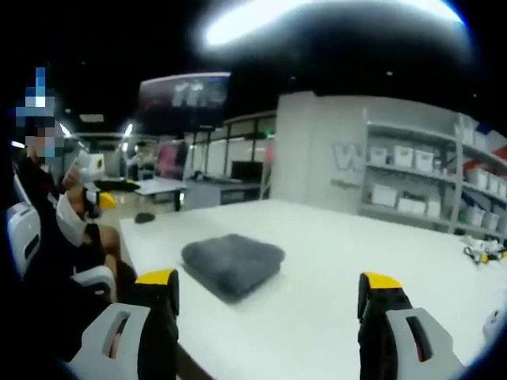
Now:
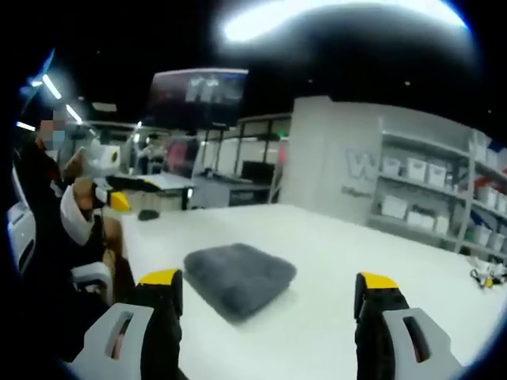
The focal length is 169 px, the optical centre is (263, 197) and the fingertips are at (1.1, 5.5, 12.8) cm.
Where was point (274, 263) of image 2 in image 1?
[264, 248]
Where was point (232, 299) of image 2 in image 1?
[226, 282]
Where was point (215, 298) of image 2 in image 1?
[211, 281]
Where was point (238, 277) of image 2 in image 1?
[231, 262]
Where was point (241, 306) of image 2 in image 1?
[235, 287]
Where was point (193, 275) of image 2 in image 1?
[190, 264]
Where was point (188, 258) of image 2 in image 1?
[185, 249]
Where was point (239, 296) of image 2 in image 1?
[233, 278]
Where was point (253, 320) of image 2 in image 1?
[247, 300]
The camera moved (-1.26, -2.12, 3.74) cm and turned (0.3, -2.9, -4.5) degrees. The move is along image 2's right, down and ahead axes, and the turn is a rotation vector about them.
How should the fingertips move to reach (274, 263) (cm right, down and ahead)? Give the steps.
Same point in image 1: (264, 248)
Lens distortion: too large to triangulate
Depth ≈ 35.4 cm
Right of the camera ≈ 2.4 cm
Down from the camera ≈ 14.7 cm
Offset = (right, down, depth) − fingertips = (2.4, 14.7, 35.4) − (1.1, 5.5, 12.8) = (1.3, 9.2, 22.6) cm
Would closing now pinch that exact spot? no
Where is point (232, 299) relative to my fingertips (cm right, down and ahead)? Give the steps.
Same point in image 1: (226, 282)
Lens distortion: too large to triangulate
Depth ≈ 23.8 cm
Right of the camera ≈ -5.2 cm
Down from the camera ≈ 16.9 cm
Offset = (right, down, depth) − fingertips = (-5.2, 16.9, 23.8) − (1.1, 5.5, 12.8) = (-6.3, 11.4, 11.0) cm
Would closing now pinch that exact spot? no
